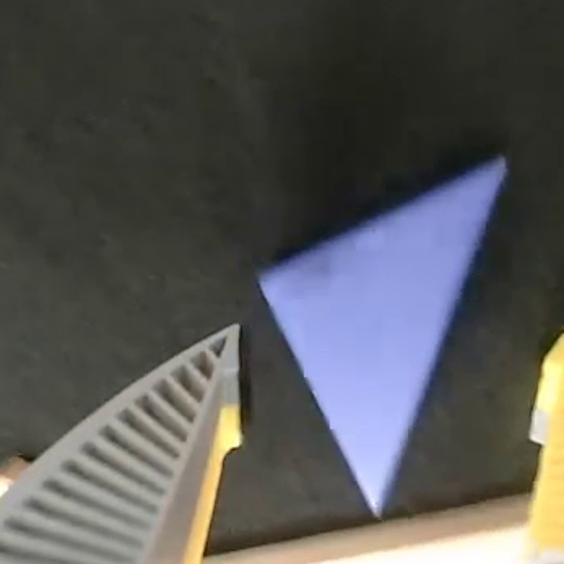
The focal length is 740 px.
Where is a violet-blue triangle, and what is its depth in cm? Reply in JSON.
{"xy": [377, 303], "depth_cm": 13.2}
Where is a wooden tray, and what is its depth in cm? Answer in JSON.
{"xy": [418, 556], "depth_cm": 14.2}
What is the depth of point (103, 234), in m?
0.14
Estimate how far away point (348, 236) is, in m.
0.13
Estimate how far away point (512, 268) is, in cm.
12.5
